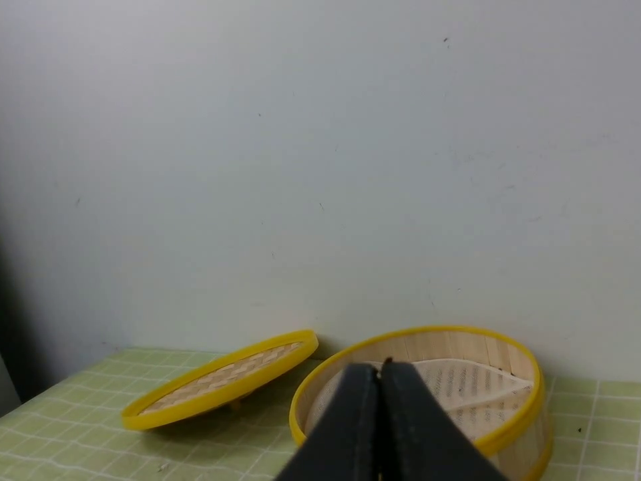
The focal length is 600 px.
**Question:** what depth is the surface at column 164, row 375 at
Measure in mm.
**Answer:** Estimated at 957 millimeters.

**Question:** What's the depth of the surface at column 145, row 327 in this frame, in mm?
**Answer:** The surface at column 145, row 327 sits about 1066 millimeters away.

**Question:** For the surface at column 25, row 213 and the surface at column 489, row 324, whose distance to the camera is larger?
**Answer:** The surface at column 25, row 213 is the more distant one.

